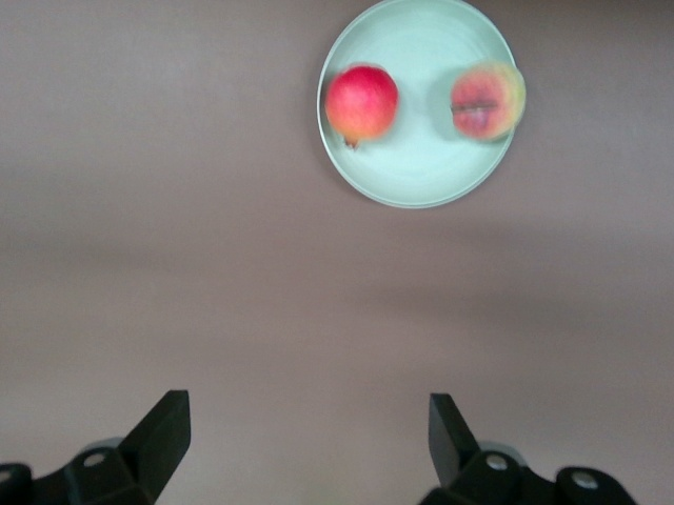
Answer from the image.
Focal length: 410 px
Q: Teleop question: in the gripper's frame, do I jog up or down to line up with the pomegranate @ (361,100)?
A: up
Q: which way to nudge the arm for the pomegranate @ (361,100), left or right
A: right
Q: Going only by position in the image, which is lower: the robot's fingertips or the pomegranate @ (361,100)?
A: the robot's fingertips
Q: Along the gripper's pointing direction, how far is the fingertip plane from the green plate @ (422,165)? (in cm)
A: 35
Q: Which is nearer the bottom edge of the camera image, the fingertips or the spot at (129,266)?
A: the fingertips
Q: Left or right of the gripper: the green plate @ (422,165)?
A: right
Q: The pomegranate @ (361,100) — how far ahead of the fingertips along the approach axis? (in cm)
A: 27
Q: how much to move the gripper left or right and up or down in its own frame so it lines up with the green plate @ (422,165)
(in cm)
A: 11 right, 13 up
